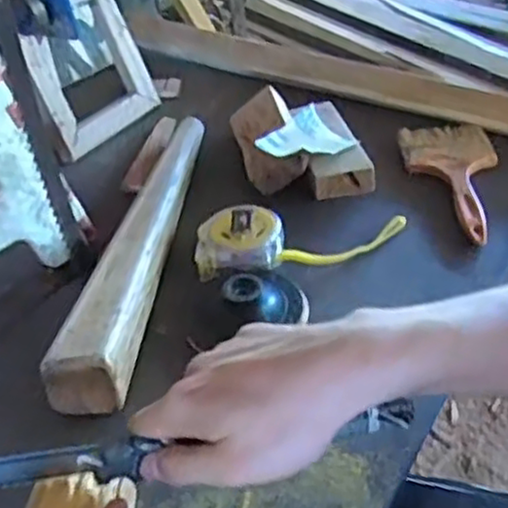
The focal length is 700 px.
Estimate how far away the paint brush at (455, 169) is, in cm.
67.1
